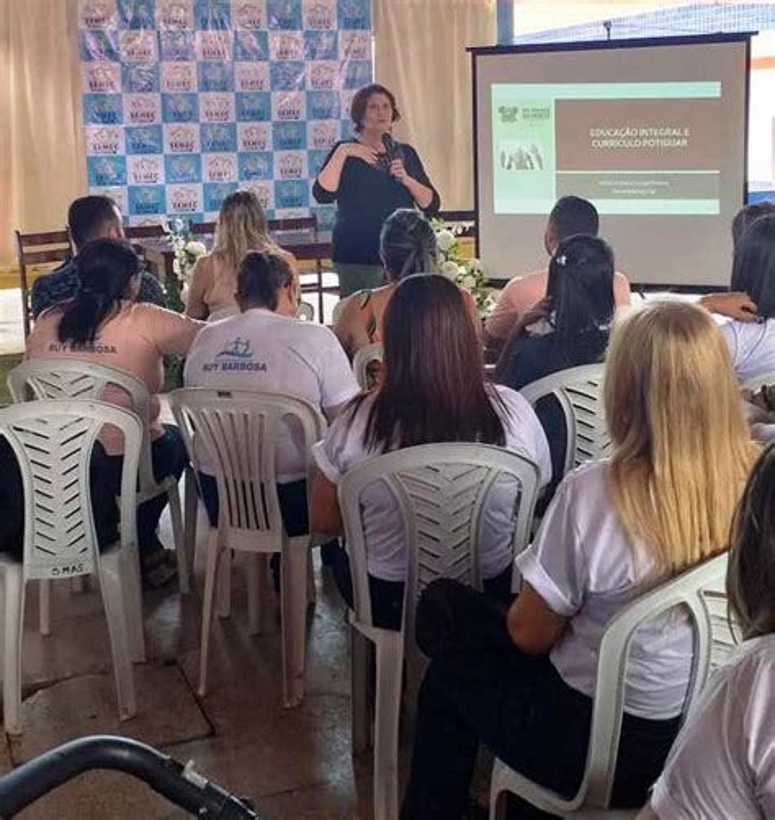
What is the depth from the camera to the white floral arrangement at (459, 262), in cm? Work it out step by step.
Edges: (433, 218), (486, 315)
True size parallel to the image plane ≈ 40.4 cm
Size in the image = sqrt((486 - 433)^2 + (315 - 218)^2) = 111 px
Focal length ≈ 1190 px
Distance = focal length * true size / size in the image = 1190 * 40.4 / 111 = 433.1 cm
